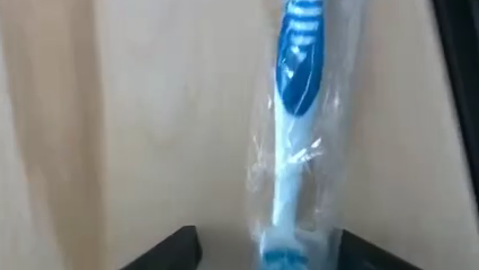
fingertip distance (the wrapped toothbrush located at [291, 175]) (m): 0.028
